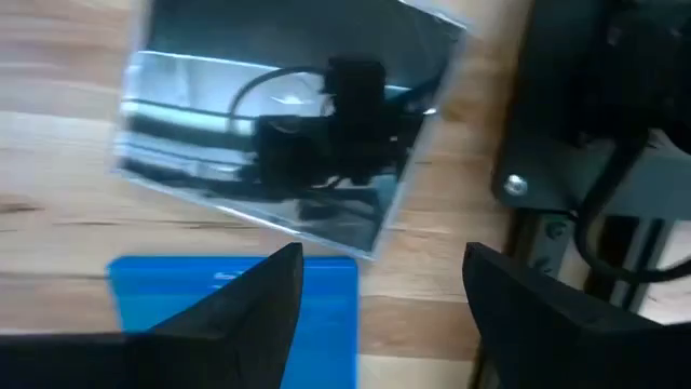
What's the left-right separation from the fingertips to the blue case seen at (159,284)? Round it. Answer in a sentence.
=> It comes to 5 in to the left.
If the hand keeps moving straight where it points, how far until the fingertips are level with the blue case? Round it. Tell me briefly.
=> Approximately 3 in.
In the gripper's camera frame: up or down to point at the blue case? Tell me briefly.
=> Down in the wrist-cam view.
